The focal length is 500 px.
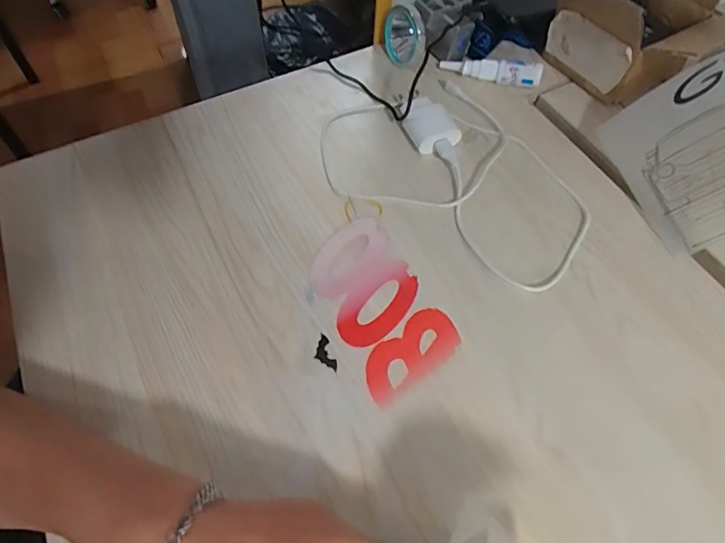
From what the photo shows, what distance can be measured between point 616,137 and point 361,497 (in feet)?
1.249

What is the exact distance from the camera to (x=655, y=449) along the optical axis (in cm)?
34.6

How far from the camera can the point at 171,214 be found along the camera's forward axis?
1.404ft

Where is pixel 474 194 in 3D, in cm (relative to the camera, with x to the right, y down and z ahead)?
(9.8, -6.8, 44.8)

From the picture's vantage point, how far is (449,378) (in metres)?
0.364

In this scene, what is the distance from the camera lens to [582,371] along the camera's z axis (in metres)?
0.374

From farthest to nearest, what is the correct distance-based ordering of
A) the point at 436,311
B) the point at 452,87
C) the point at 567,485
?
1. the point at 452,87
2. the point at 436,311
3. the point at 567,485

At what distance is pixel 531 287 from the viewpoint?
40.5 centimetres

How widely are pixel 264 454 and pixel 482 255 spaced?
229 mm

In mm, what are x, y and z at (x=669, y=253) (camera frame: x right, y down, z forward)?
(251, -15, 426)

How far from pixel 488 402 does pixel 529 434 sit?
3.3 cm

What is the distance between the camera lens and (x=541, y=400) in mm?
362

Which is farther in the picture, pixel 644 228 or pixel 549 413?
pixel 644 228

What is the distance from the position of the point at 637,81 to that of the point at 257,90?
379 millimetres

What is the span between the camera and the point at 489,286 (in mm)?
404

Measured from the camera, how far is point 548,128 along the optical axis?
52.2 cm

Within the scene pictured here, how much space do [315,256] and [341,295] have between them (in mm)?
42

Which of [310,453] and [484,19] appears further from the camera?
[484,19]

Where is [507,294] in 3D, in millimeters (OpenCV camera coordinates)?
(113, 18, 401)

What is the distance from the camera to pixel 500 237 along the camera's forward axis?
0.427 metres

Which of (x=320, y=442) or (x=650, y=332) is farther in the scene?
(x=650, y=332)

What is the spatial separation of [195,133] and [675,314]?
0.439 m

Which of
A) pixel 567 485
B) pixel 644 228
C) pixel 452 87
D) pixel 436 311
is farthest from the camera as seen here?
pixel 452 87
